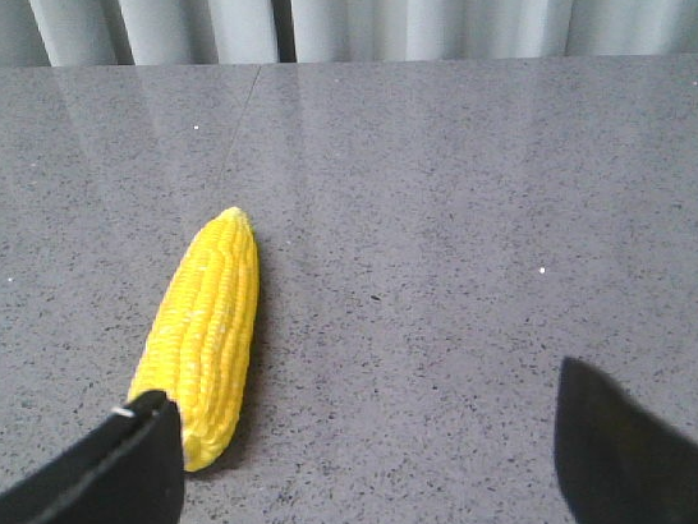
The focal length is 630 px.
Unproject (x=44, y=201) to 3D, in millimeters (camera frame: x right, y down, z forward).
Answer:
(-226, -45, 475)

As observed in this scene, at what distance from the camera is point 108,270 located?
1.342 feet

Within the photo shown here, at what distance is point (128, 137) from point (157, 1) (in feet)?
0.590

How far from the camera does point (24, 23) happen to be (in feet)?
2.178

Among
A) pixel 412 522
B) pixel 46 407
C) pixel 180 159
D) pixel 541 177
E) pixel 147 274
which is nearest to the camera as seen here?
pixel 412 522

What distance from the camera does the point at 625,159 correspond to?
0.487m

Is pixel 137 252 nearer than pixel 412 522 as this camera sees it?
No

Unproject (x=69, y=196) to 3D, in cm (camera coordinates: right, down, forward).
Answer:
(-20.9, -4.9, 47.8)

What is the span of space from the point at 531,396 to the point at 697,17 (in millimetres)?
527

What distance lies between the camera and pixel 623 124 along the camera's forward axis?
1.741ft

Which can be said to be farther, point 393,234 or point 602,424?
point 393,234

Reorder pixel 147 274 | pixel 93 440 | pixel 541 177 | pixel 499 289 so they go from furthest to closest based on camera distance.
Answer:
pixel 541 177
pixel 147 274
pixel 499 289
pixel 93 440

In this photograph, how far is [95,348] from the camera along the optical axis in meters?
0.356

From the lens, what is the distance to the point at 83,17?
65.4cm

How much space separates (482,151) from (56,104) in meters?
0.400

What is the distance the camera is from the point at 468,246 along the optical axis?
413 millimetres

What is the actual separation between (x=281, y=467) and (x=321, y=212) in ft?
0.668

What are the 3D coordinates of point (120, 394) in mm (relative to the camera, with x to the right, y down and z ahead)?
(-118, 68, 330)

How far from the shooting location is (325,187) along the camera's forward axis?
18.73 inches

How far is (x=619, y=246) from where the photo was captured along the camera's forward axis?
40.6cm

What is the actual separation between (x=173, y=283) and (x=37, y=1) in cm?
45.5

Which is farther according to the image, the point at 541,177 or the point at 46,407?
the point at 541,177

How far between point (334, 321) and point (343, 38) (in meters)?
0.409
